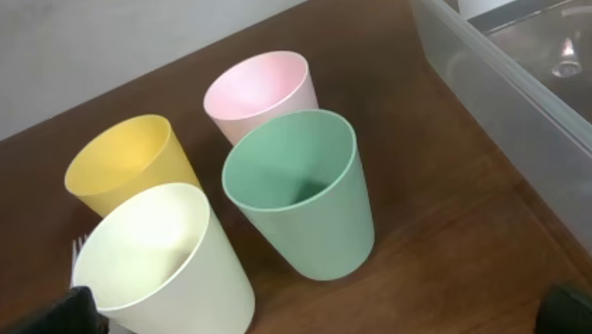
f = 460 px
[request] How far is point x=495, y=298 from me, looking through this camera (inches)? No need to be exact.
[reply] 9 inches from the camera.
[request] Depth check: which is nearer the camera, point x=323, y=31 or point x=468, y=64?
[reply] It's point x=468, y=64.
[request] Please compare point x=57, y=152 and point x=147, y=196 and say which is nearer to the camera.
[reply] Point x=147, y=196, by the look of it.
[request] Point x=372, y=238 is how far from the camera (inches)? No need to be exact.
[reply] Around 11 inches.
[request] Please report the distance between the lens and point x=360, y=140. Report lengths in inches. No need to be exact.
[reply] It's roughly 14 inches from the lens.
[request] Between point x=495, y=298 and point x=57, y=152, what's the distance (inches)? No need to be exact.
[reply] Roughly 19 inches.
